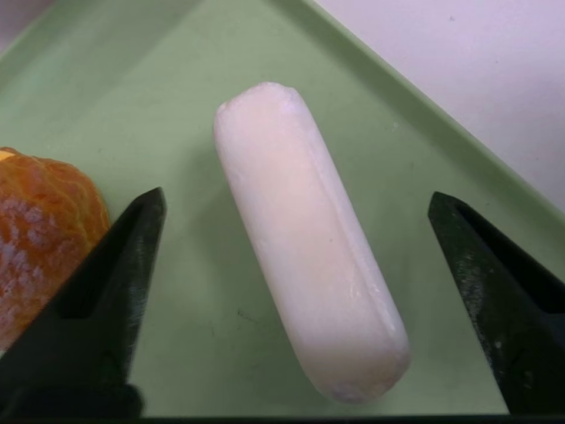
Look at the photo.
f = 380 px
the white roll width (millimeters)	27
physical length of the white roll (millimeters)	82
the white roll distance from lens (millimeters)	90
